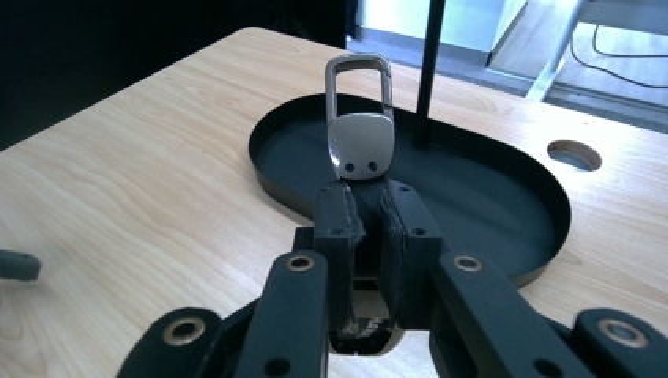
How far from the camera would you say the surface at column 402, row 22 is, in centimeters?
approximately 186.1cm
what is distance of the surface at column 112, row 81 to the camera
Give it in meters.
approximately 1.076m
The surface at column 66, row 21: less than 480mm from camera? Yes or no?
no
